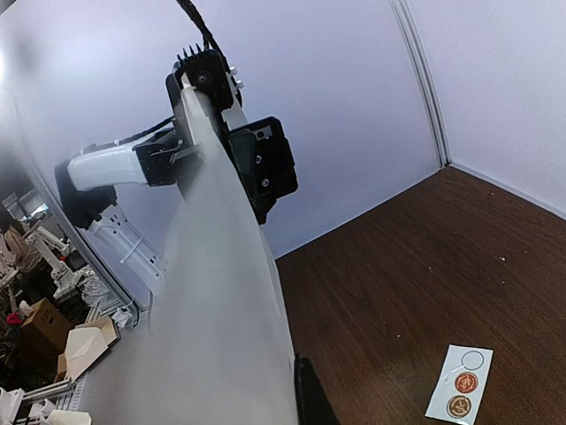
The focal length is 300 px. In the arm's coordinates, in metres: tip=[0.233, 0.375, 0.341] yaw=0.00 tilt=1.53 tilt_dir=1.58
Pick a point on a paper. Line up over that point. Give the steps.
Paper: at (458, 391)
Going straight down, the gripper lands: below the picture
Error right in the picture ≈ 0.105 m
Error up in the picture ≈ 0.107 m
Picture right, in the arm's axes = (cos(yaw), sin(yaw)) = (cos(0.00), sin(0.00)) = (1.000, 0.000)
Picture up, in the arm's axes = (-sin(yaw), cos(yaw)) = (0.000, 1.000)
Move = error right × picture right + error up × picture up = 0.105 × (1.000, 0.000) + 0.107 × (0.000, 1.000) = (0.105, 0.107) m
New position = tip + move = (0.233, 0.375) + (0.105, 0.107) = (0.338, 0.482) m
Length of the move = √(0.105² + 0.107²) = 0.150 m
Lined up to begin with (within 0.02 m)? 0.150 ≥ 0.02, so no
